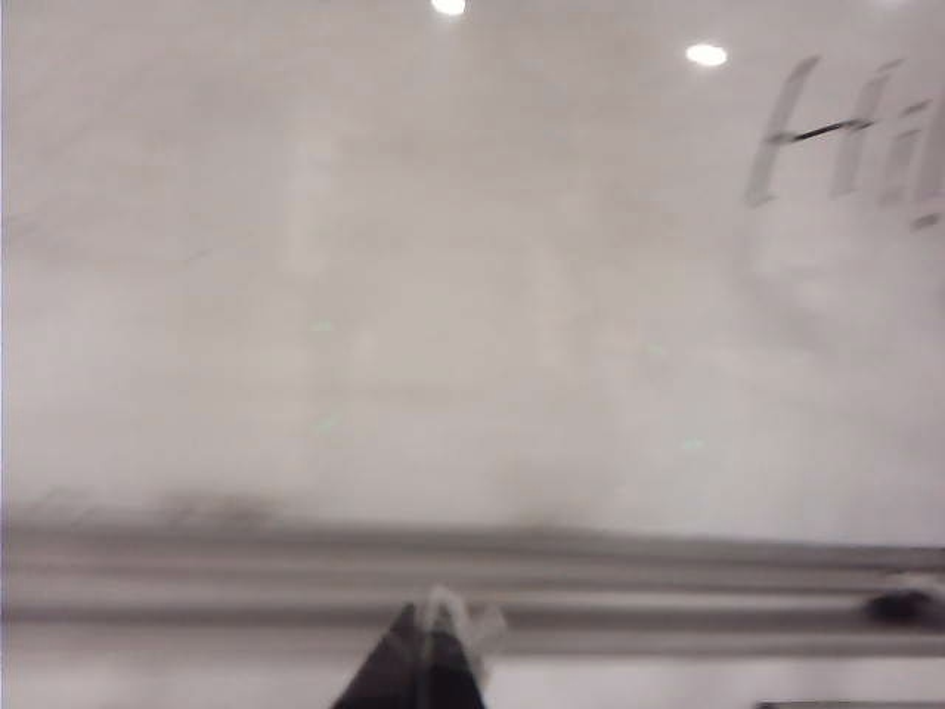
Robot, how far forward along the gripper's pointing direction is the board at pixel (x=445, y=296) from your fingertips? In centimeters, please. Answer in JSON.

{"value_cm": 30.9}

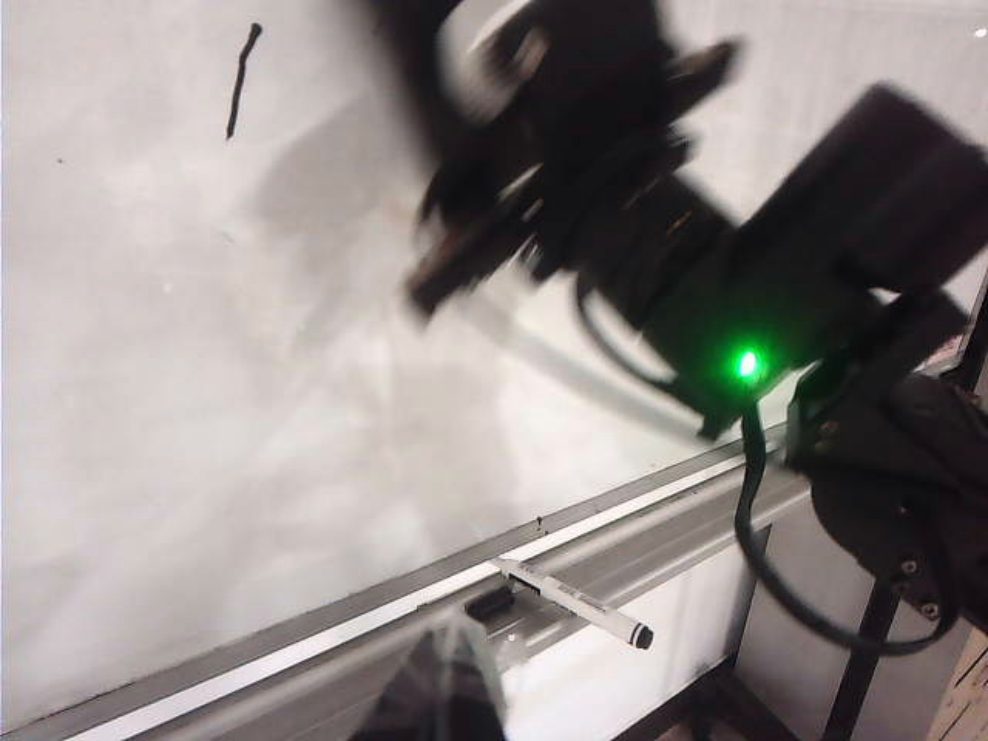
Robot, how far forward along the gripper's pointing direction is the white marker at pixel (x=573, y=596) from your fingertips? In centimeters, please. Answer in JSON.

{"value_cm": 27.9}

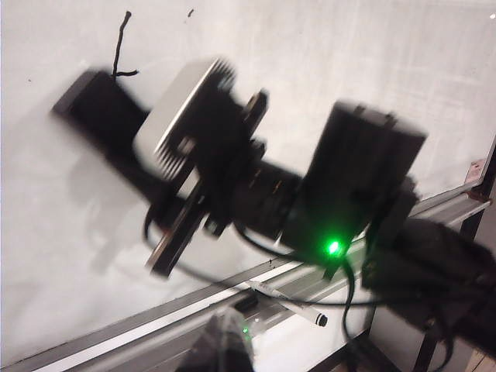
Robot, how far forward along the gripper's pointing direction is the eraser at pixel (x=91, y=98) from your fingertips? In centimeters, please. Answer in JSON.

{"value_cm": 21.1}

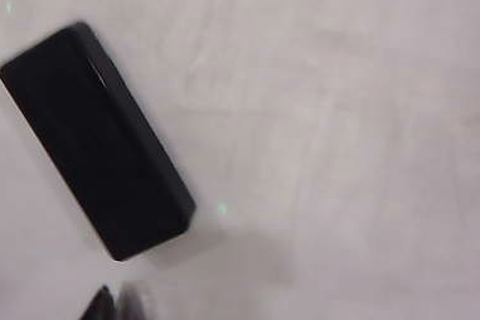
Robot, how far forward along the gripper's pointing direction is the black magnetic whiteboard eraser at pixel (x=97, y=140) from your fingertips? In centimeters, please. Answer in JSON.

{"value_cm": 17.1}

